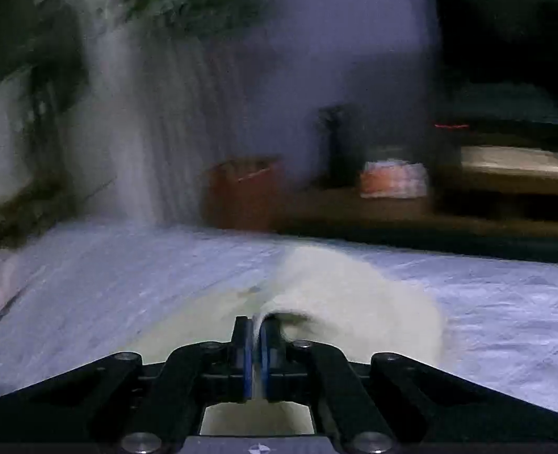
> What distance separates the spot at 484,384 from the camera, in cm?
26.2 centimeters.
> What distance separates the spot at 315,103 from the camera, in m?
1.345 meters.
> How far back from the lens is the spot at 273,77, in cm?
137.2 centimeters.
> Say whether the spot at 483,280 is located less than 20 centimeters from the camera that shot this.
No.
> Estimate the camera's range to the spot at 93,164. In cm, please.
131.7 centimeters.
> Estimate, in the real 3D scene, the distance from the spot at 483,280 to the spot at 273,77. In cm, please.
118.1 centimeters.
